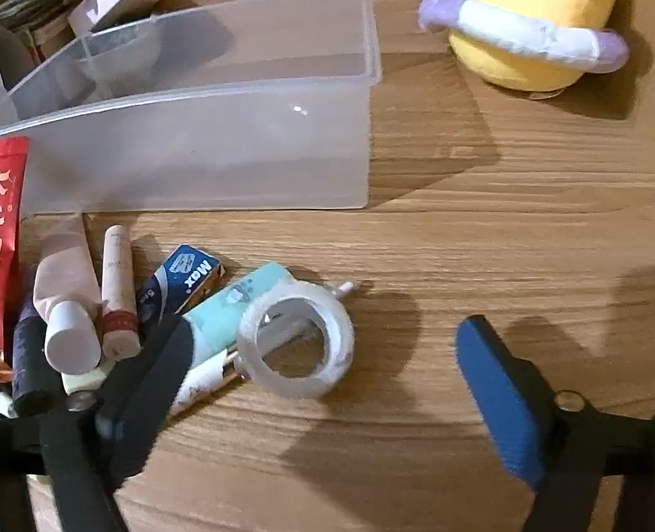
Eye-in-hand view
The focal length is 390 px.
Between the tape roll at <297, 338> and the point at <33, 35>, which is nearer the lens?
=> the tape roll at <297, 338>
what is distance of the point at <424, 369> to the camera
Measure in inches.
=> 6 inches
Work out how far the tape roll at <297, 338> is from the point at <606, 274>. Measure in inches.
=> 6 inches
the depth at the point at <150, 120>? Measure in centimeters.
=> 16 centimeters
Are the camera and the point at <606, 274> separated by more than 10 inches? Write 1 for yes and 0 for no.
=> 0
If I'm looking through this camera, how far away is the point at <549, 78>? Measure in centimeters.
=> 21 centimeters
